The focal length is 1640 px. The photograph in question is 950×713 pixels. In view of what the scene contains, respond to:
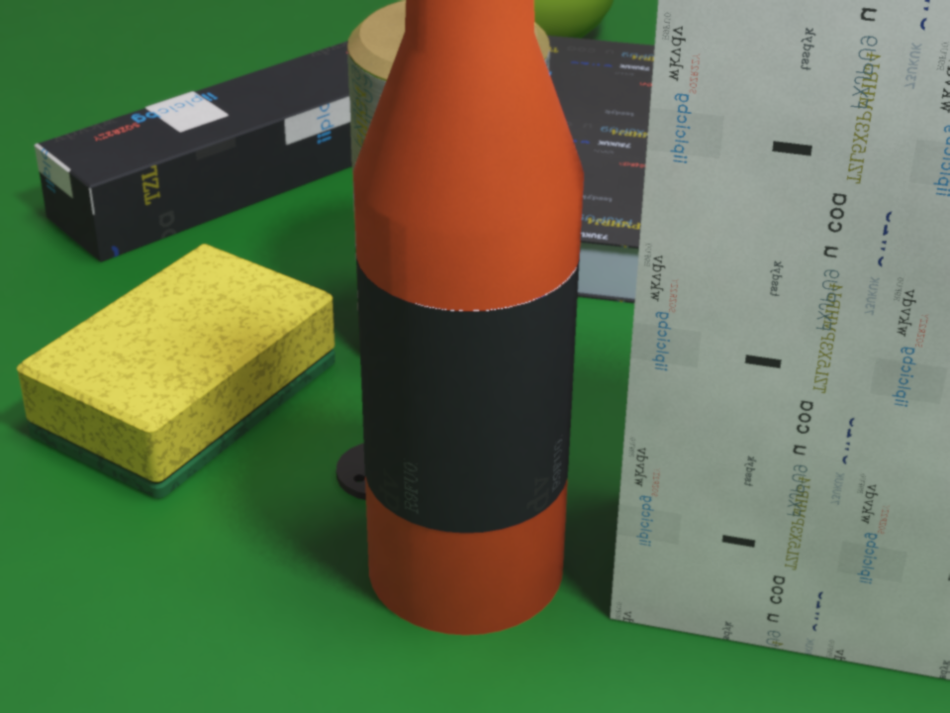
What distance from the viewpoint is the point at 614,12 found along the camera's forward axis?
2.771ft

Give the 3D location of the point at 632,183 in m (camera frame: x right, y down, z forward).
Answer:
(0.062, -0.068, 0.649)

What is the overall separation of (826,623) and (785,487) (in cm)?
5.0

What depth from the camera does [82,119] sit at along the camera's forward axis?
744 mm

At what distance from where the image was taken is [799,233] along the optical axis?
399 millimetres

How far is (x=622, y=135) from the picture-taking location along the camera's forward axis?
2.238 feet

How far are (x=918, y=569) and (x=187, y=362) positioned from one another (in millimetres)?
241

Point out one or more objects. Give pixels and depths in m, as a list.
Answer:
- box (199,154): 0.653 m

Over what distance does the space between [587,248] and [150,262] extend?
6.78 inches

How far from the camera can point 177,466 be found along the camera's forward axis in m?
0.531

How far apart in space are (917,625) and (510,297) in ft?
0.502

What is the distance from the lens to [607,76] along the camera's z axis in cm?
72.6

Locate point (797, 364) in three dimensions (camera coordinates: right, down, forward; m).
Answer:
(0.083, 0.002, 0.421)

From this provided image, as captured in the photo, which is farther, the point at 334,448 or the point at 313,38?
the point at 313,38

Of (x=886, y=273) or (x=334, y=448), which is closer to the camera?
(x=886, y=273)

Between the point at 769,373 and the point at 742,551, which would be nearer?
the point at 769,373

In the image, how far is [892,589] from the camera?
456 mm

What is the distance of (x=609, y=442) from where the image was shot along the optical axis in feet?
1.829
